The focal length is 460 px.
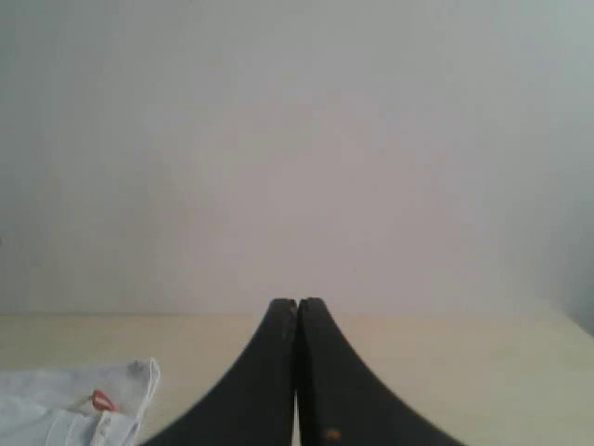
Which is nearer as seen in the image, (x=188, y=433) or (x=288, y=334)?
(x=188, y=433)

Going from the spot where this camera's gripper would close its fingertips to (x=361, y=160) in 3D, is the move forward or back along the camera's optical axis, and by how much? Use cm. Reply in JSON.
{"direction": "forward", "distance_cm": 50.1}

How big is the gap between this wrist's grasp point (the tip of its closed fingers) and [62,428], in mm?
458

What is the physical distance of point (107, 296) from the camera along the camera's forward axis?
2.287 feet

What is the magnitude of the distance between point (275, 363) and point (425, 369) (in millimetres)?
556

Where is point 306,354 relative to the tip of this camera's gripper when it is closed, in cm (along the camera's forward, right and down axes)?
(-2.9, 0.3, -0.2)

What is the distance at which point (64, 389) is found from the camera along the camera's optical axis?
0.533m

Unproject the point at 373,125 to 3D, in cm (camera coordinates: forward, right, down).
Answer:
(60.8, 10.3, -10.5)

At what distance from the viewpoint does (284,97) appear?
0.604 metres

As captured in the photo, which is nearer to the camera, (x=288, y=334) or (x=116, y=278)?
(x=288, y=334)

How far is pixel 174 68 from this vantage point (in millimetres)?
595

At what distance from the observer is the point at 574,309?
0.695 meters

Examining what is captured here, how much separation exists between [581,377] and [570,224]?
20.3cm

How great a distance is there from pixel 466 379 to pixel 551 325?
228mm

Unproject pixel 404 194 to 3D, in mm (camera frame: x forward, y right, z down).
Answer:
(635, 150, -14)

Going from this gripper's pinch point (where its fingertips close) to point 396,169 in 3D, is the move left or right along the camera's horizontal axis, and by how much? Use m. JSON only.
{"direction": "right", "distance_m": 0.138}

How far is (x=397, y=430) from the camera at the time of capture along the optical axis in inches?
2.51

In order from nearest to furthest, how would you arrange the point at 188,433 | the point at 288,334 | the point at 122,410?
the point at 188,433 → the point at 288,334 → the point at 122,410

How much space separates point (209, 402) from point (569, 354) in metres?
0.694

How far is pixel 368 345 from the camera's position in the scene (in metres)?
0.639

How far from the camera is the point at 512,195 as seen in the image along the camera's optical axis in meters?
0.634

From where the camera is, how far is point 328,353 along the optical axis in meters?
0.088

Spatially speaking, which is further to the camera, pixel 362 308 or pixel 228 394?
pixel 362 308

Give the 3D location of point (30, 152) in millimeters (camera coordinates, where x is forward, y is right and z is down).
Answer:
(626, -360, -70)

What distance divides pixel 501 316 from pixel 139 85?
617mm

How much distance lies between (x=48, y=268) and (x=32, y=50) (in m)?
0.305

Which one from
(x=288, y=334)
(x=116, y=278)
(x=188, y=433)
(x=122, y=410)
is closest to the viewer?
(x=188, y=433)
